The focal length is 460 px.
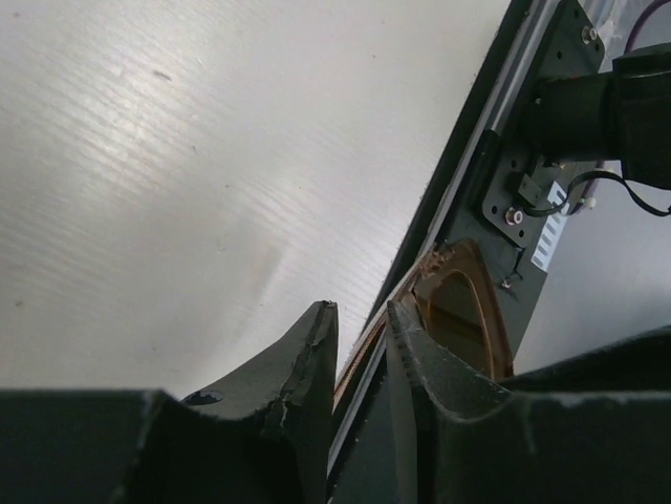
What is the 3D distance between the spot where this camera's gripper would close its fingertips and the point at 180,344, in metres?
0.12

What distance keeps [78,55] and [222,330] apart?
13.8 centimetres

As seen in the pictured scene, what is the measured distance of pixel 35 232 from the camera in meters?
0.19

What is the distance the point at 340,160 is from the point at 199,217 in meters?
0.09

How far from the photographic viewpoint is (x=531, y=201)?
35.7 cm

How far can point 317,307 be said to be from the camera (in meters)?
0.14

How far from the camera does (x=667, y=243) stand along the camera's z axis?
1.747 ft

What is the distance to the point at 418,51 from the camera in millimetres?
284

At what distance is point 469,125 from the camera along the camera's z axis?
0.32m

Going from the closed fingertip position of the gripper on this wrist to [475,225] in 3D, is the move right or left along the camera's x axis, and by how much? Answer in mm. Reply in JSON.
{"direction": "right", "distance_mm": 95}

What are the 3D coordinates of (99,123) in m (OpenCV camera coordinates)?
(-0.099, -0.054, 0.199)

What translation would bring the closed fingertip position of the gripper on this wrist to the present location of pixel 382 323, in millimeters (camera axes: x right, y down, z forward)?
(20, 25, 148)

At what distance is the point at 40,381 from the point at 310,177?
158 millimetres

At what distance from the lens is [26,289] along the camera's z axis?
7.59 inches

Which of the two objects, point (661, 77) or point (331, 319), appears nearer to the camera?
point (331, 319)

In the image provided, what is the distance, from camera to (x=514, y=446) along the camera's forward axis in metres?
0.03

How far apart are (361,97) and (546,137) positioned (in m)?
0.16

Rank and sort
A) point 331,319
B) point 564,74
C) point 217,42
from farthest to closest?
point 564,74 → point 217,42 → point 331,319

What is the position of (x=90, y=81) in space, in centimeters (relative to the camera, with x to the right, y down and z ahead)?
(-10.0, -7.0, 19.5)

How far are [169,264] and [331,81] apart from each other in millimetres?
131

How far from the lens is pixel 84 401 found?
3.3cm

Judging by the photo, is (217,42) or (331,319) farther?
(217,42)

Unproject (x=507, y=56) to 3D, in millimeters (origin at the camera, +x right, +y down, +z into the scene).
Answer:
(131, -146, 332)

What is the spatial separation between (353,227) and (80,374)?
0.518ft

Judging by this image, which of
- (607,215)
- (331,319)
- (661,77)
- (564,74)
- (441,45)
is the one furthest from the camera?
(607,215)

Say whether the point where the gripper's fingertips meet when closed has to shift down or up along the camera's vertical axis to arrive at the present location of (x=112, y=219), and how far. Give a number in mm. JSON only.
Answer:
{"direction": "up", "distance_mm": 37}

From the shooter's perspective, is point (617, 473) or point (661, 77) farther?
point (661, 77)
